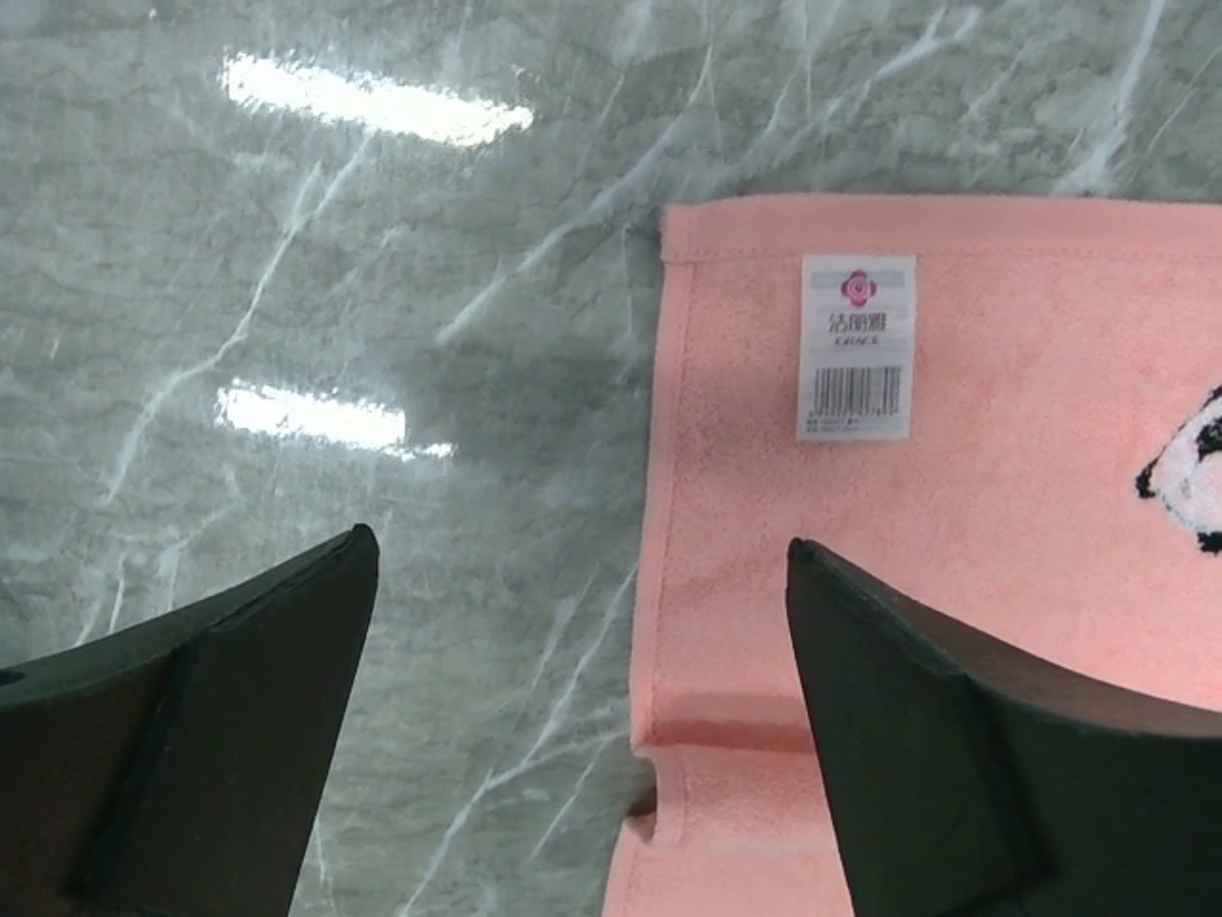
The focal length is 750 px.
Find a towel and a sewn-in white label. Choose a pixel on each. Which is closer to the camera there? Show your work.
Towel: at (1037, 497), depth: about 22.4 cm
Sewn-in white label: at (860, 297), depth: about 19.8 cm
Comparison: 19.8 < 22.4
Closer to the camera: sewn-in white label
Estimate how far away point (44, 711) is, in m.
0.064
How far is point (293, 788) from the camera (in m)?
0.112
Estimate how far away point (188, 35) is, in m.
0.166
